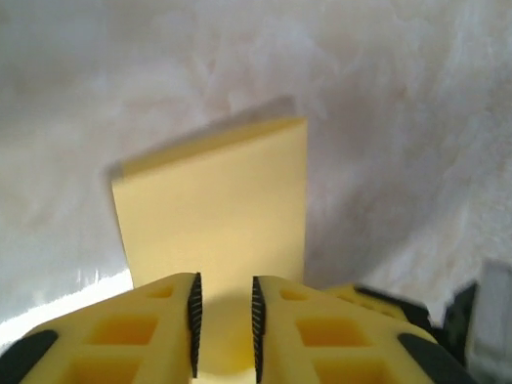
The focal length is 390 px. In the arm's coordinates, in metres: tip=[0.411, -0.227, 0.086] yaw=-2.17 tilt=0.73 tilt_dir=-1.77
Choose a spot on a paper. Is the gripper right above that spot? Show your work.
Paper: pixel (212, 198)
Spot straight below the gripper: (111, 213)
Gap right in the image ≈ 0.046 m
Gap up in the image ≈ -0.002 m
Image right, in the arm's axes = (cos(yaw), sin(yaw)) = (cos(-2.17), sin(-2.17)) = (-0.564, -0.826)
Image up, in the arm's axes = (-sin(yaw), cos(yaw)) = (0.826, -0.564)
Move = gap right × image right + gap up × image up = 0.046 × (-0.564, -0.826) + (-0.002) × (0.826, -0.564) = (-0.028, -0.037) m
Goal = tip + move = (0.411, -0.227) + (-0.028, -0.037) = (0.383, -0.264) m
Length of the move = √((-0.028)² + (-0.037)²) = 0.046 m
Lined up (within 0.02 m)? 0.046 ≥ 0.02, so no
